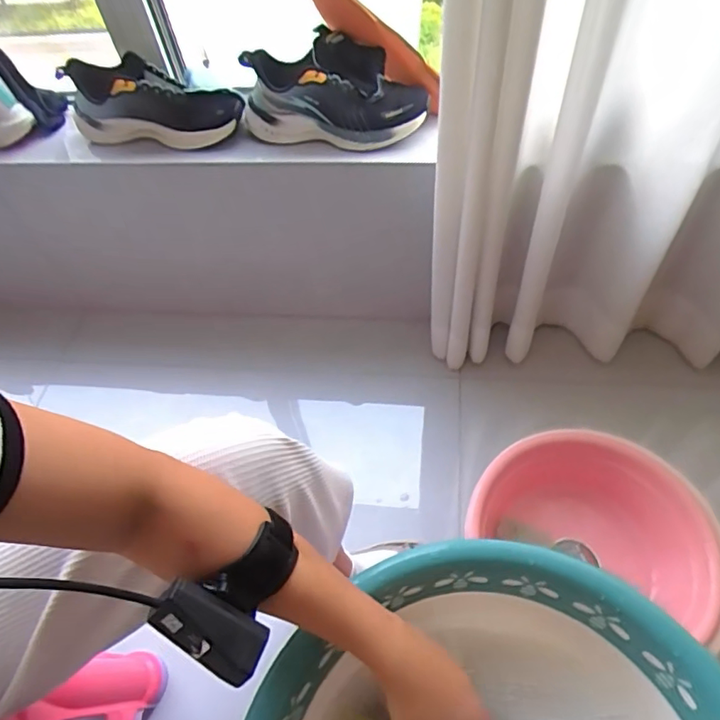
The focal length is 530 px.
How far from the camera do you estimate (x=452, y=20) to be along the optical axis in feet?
1.898

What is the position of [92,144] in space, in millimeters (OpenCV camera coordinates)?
(-435, -351, 867)

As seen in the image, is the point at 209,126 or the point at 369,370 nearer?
the point at 209,126

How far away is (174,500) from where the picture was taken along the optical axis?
33.5cm

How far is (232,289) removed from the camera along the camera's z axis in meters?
1.051

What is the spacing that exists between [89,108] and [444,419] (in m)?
0.771

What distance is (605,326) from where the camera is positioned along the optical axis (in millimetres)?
927

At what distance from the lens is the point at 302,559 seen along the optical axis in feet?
1.198

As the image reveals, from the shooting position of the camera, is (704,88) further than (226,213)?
No

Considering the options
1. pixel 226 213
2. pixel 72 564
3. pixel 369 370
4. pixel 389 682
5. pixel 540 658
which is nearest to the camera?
pixel 389 682

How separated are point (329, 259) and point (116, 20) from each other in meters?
0.476

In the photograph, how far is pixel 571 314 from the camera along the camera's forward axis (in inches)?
38.01

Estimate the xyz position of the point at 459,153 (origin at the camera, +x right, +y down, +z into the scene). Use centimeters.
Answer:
(13.4, -27.6, 71.3)

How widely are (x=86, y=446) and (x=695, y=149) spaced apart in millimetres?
741

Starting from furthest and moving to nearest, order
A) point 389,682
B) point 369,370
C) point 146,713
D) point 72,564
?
point 369,370 → point 146,713 → point 72,564 → point 389,682

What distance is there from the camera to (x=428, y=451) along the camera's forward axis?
0.992 metres

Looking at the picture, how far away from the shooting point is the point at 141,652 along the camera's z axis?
74.8 cm

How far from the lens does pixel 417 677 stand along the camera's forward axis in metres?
0.366

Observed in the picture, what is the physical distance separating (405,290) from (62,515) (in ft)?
2.666

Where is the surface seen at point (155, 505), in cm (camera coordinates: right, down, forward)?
(-12.5, 9.0, 32.7)

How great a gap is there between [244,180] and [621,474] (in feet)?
2.344

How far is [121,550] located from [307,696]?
0.635 feet
